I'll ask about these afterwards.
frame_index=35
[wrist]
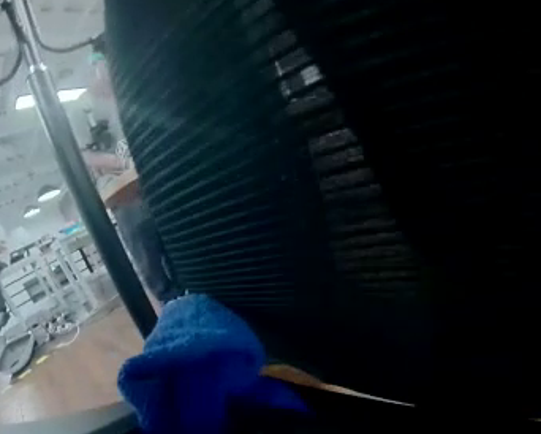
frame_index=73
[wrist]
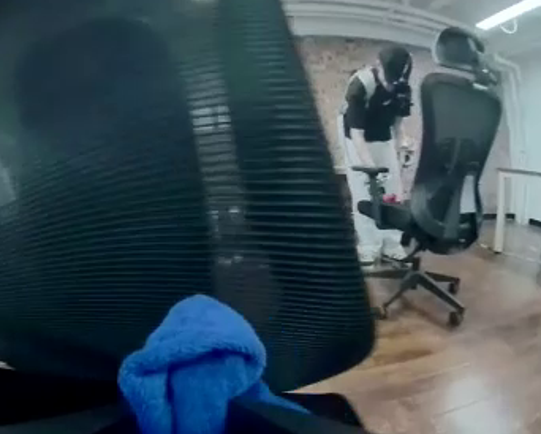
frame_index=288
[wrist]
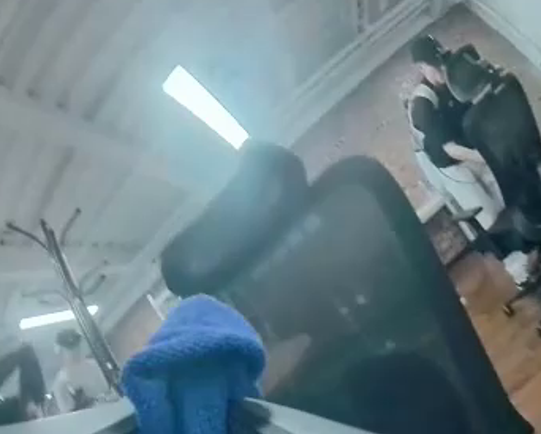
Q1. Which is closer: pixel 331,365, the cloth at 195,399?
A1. the cloth at 195,399

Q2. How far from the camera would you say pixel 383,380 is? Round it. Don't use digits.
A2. twenty-six centimetres

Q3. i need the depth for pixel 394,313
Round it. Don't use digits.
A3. twenty-nine centimetres

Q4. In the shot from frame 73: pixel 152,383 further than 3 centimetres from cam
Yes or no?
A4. yes

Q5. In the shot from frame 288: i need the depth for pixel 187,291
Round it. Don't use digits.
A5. forty-two centimetres

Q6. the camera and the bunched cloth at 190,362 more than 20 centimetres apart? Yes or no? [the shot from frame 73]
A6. no

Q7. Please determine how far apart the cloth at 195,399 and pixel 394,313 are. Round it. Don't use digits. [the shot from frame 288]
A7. twenty-nine centimetres

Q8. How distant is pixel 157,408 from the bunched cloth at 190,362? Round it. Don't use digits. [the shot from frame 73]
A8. two centimetres

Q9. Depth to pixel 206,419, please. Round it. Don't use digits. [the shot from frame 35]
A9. six centimetres

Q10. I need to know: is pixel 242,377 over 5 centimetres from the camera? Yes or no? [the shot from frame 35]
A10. yes

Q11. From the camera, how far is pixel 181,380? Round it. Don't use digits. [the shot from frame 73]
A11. seven centimetres

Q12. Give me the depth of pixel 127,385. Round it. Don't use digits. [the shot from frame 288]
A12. six centimetres

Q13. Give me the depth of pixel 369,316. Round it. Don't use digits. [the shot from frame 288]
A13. thirty centimetres

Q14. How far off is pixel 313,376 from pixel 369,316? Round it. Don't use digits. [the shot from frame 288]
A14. eleven centimetres

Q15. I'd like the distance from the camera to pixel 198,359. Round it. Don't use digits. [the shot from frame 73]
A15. seven centimetres

